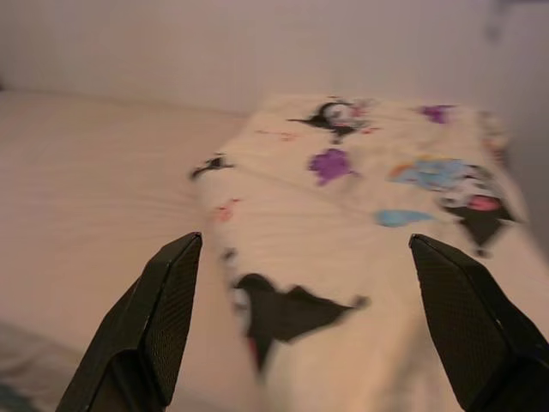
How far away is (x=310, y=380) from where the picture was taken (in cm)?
29.7

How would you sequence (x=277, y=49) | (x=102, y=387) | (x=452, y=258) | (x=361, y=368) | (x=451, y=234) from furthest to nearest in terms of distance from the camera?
(x=277, y=49) > (x=451, y=234) > (x=361, y=368) > (x=452, y=258) > (x=102, y=387)

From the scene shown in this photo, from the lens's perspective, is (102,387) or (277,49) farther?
(277,49)

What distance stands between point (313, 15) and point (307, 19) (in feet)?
0.058

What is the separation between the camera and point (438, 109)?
867 millimetres

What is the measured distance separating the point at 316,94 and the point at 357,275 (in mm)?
692

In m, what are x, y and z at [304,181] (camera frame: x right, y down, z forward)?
(0.056, -0.033, 0.658)

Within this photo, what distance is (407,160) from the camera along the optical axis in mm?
712

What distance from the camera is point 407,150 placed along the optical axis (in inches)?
29.56

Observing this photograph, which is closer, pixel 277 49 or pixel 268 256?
pixel 268 256

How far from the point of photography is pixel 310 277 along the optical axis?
0.387 m

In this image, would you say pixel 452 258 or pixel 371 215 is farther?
pixel 371 215

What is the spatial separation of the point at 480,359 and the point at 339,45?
924 mm

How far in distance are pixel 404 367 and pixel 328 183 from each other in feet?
1.307

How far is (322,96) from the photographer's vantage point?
0.949 m

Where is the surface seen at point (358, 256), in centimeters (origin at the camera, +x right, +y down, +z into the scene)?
(9.8, 6.6, 40.2)

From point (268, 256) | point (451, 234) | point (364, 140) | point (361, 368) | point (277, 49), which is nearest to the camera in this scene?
point (361, 368)

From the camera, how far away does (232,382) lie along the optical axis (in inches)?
15.55

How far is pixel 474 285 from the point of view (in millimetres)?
79

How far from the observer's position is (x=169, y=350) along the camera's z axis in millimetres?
78

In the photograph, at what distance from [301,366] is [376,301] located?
0.092m

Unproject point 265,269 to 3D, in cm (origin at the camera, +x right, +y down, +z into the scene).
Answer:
(-1.1, 8.3, 41.1)
